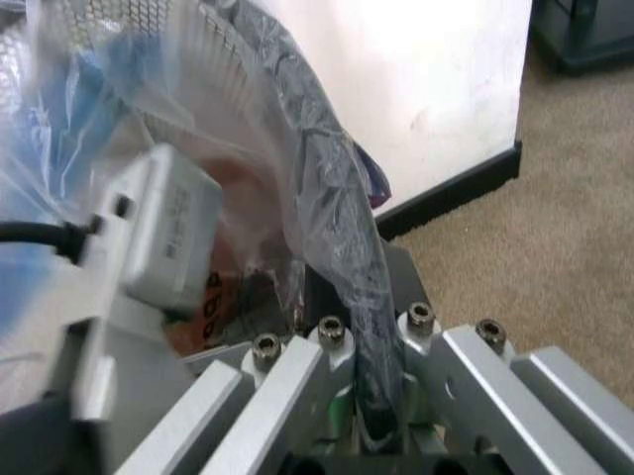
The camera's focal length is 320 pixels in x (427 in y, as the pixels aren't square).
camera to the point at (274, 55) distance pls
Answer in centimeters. 11.5 cm
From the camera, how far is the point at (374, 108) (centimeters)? 45.5 cm
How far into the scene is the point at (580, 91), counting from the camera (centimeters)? 65.9 cm
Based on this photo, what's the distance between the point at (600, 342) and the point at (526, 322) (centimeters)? 7.8 cm
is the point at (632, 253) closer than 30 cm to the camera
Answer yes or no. No
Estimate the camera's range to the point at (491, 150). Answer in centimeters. 54.6 cm
